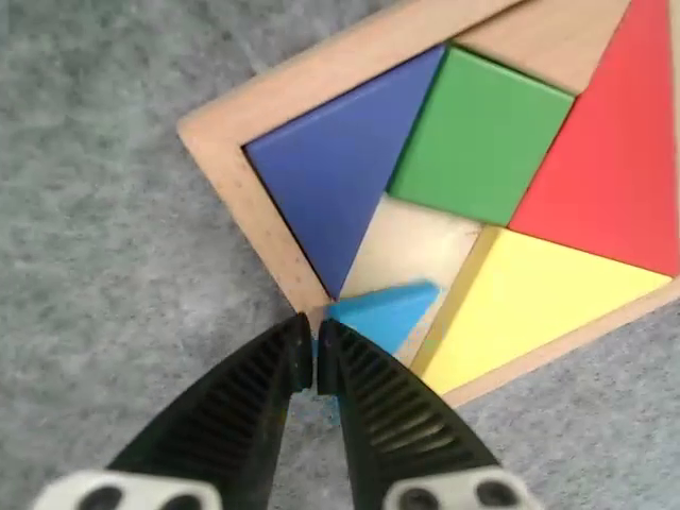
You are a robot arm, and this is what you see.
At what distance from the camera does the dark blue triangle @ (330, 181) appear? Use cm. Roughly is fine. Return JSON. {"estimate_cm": 12}
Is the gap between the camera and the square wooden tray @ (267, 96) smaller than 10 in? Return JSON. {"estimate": true}
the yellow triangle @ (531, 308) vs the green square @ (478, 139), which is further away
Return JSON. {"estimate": "yellow triangle"}
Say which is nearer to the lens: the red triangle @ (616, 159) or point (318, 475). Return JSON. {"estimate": "red triangle @ (616, 159)"}
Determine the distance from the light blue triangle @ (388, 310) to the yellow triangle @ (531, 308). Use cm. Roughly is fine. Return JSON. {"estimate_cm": 5}
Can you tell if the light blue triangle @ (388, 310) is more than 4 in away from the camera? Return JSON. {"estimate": true}
